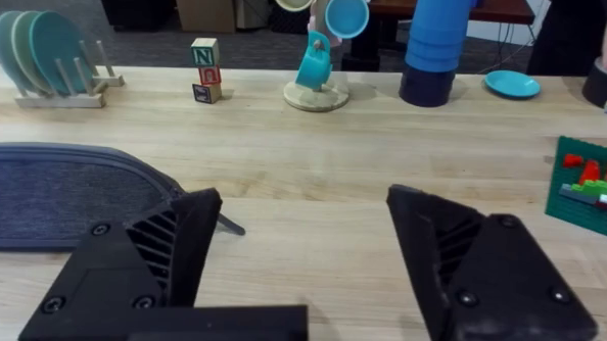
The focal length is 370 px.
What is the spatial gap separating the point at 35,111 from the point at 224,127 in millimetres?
287

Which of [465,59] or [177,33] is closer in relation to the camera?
[465,59]

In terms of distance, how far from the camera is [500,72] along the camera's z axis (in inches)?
23.84

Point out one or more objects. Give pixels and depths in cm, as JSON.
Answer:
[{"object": "bag", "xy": [63, 196], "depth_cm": 32.2}]

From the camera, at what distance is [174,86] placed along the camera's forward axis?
600 mm

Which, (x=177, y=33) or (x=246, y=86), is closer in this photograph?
(x=246, y=86)

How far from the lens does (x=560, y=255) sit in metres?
0.345

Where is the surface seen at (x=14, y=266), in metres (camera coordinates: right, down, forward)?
(-0.262, 0.088, 0.337)

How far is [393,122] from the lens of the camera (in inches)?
20.41

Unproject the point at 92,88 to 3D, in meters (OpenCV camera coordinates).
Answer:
(-0.338, -0.132, 0.596)

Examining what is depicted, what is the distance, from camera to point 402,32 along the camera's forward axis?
2733 mm

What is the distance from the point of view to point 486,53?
2.709 m

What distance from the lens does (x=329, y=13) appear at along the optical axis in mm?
481

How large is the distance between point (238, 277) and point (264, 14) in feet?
10.261

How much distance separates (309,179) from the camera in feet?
1.401

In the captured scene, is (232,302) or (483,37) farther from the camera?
(483,37)

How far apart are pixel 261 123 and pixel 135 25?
314.9cm

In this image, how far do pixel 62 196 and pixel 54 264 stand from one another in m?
0.068
